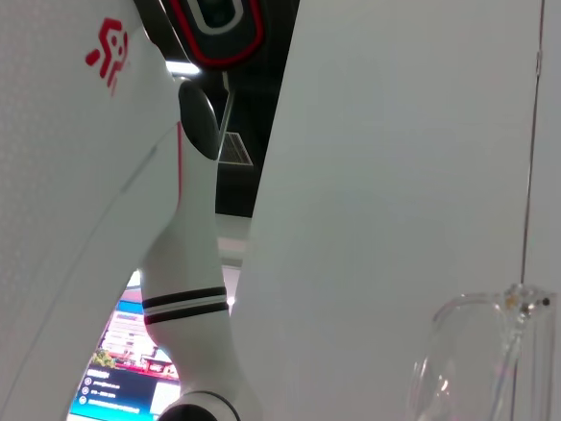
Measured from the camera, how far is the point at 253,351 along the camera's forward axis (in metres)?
0.798

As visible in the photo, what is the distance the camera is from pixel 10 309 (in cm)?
23.3

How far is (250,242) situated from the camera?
85.2 cm

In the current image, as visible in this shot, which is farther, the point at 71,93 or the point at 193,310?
the point at 193,310

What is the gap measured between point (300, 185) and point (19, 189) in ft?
2.153

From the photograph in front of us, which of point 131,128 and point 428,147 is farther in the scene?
point 428,147

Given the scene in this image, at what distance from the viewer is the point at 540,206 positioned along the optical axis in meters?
0.781

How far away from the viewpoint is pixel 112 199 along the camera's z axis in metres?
0.305

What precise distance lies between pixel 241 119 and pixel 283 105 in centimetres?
185.4

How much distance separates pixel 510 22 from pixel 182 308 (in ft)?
2.285

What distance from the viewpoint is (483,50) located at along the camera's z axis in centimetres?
86.8

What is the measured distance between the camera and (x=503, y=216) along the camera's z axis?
78.7cm

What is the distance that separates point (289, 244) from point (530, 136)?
14.43 inches

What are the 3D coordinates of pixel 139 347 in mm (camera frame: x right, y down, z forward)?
(-1211, 1179, 5020)

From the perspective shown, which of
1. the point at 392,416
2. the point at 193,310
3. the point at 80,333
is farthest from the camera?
the point at 392,416

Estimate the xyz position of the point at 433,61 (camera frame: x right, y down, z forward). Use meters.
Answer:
(0.230, -0.225, 0.881)

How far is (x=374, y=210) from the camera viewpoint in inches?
32.64
